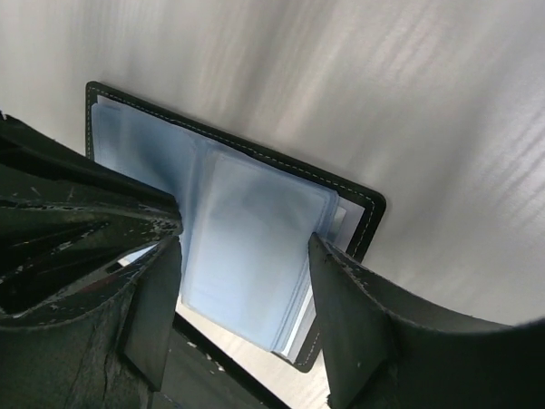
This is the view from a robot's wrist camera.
Q1. Left or right of the claw is the card holder at [170, 137]?
A1. left

Q2. How much further along its pointing direction must the tool tip go to reach the level of the card holder at [170, 137]?
A2. 1.9in

